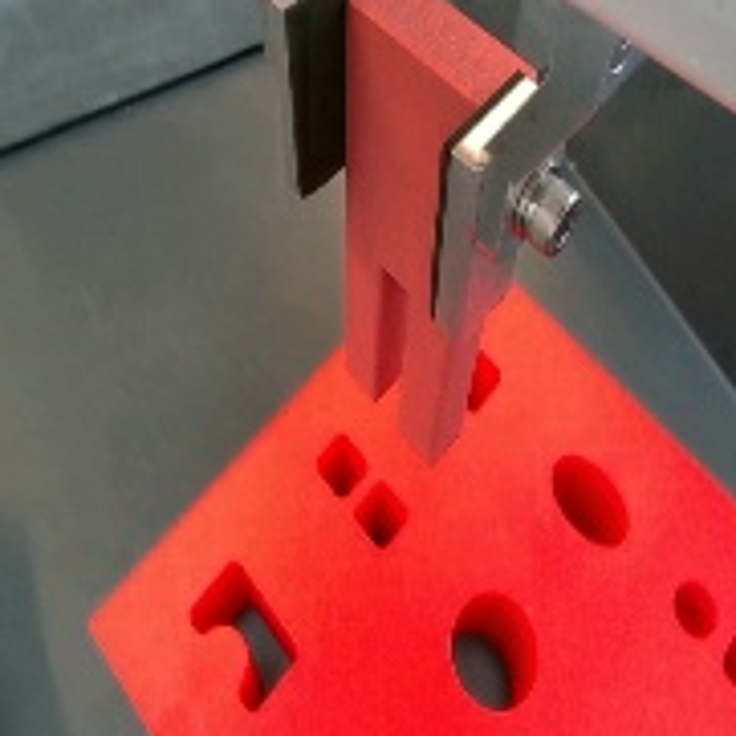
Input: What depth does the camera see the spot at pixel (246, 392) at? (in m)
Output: 0.357 m
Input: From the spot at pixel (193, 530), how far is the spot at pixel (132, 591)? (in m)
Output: 0.030 m
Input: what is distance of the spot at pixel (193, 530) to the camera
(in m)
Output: 0.273 m
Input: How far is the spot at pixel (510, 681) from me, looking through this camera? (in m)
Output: 0.297 m
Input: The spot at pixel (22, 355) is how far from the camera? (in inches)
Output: 14.2 in
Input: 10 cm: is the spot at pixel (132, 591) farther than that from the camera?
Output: yes
